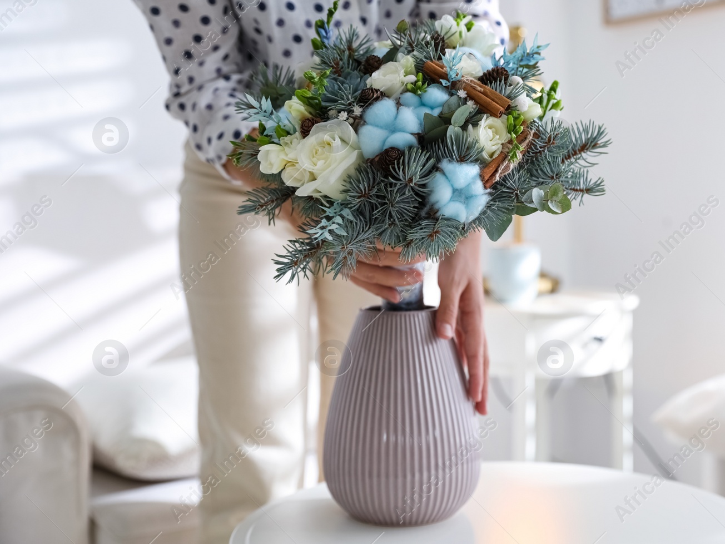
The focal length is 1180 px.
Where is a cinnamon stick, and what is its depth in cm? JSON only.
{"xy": [471, 90], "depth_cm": 107.9}
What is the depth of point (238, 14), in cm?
141.4
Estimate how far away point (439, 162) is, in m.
1.060
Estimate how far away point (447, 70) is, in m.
1.091
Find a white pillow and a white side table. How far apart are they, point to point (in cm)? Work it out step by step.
White pillow: pixel (145, 420), depth ~ 169.2 cm
White side table: pixel (586, 355), depth ~ 211.6 cm
Gap in the image plane ~ 68.3 cm
Depth gap = 211.6 - 169.2 = 42.4 cm
Distance = sqrt(gap in the image plane**2 + depth gap**2) = sqrt(68.3**2 + 42.4**2) = 80.4 cm
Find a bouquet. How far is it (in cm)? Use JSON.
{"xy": [410, 143], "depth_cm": 106.2}
